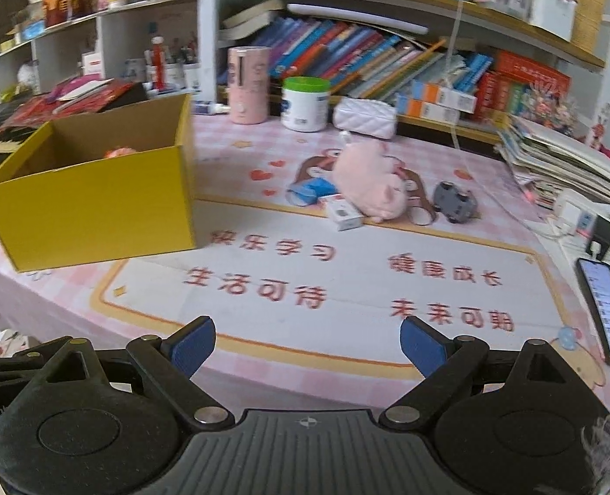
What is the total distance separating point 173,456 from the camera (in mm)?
44

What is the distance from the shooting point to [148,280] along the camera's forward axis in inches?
11.64

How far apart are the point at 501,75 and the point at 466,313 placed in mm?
670

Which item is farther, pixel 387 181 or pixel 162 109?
pixel 162 109

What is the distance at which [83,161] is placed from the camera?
0.414 meters

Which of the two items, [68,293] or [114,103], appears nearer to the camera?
[68,293]

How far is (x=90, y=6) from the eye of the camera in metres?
0.664

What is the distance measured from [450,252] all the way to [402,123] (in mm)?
417

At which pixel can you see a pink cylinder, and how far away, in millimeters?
[248,84], 583 millimeters

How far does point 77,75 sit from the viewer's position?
0.918 m

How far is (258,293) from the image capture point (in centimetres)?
29.6

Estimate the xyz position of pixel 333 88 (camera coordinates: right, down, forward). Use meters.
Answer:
(0.067, -0.379, 0.712)

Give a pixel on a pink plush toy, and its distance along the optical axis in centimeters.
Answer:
(372, 180), 37.5 centimeters

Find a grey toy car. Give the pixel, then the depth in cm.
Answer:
(455, 201), 39.7 cm

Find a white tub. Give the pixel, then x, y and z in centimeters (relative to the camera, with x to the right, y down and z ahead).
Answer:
(305, 103), at (0.0, -27.3, 57.8)

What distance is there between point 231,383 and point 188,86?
91.0 cm

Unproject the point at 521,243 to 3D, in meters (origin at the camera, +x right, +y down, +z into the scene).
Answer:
(0.306, -0.005, 0.388)

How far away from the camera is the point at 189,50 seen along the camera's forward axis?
80.3cm

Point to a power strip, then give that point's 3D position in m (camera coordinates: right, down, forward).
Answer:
(584, 221), at (0.471, -0.042, 0.398)

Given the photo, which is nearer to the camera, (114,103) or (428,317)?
(428,317)

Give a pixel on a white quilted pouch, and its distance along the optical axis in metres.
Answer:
(364, 116), 0.593 metres

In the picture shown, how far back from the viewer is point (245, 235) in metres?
0.360

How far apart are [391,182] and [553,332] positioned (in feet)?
0.855
